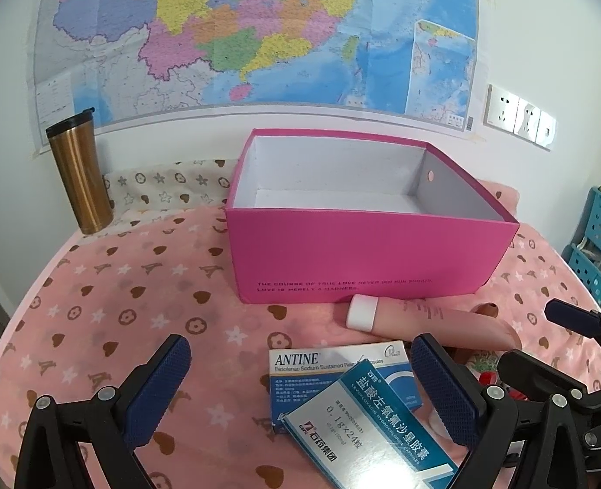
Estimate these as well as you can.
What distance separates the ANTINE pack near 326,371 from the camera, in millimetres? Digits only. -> 171
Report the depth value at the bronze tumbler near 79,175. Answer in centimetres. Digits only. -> 29.0
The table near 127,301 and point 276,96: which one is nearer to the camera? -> table near 127,301
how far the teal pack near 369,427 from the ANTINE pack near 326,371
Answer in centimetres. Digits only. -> 5.4
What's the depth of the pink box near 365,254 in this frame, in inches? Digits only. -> 8.5
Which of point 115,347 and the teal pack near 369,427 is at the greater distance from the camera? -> point 115,347
